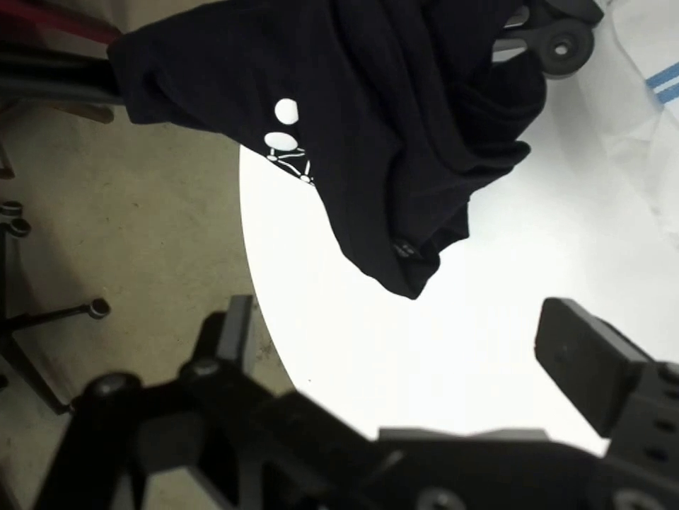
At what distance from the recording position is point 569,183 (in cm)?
48.7

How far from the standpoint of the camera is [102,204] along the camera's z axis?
5.108 feet

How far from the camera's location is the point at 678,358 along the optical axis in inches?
19.19

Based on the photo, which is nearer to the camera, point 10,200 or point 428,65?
point 428,65

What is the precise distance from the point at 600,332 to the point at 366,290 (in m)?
0.44

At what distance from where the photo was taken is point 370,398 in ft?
2.01

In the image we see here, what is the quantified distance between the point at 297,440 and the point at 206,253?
57.04 inches

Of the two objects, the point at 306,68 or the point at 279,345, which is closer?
the point at 306,68

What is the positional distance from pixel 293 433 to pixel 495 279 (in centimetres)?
47.0

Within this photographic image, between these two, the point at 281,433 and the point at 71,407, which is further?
the point at 71,407

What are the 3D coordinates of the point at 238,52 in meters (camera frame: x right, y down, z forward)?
(-0.059, -0.118, 0.298)

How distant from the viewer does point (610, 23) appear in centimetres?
43.1

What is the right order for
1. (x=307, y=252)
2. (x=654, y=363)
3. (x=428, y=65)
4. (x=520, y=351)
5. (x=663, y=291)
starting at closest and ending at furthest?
(x=654, y=363) → (x=428, y=65) → (x=663, y=291) → (x=520, y=351) → (x=307, y=252)

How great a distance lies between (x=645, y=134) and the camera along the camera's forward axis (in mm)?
440

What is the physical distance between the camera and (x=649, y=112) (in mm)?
436

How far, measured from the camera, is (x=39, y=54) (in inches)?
10.48

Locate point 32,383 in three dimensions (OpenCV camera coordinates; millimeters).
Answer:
(-1005, 421, 1621)

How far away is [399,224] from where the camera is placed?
0.32 m

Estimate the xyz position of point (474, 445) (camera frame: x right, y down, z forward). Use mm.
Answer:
(25, 35, 98)

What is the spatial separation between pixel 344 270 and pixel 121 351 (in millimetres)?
1338

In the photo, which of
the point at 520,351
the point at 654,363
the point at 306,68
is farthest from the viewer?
the point at 520,351

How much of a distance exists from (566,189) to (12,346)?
1.68 metres

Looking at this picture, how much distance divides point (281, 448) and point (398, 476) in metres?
0.02
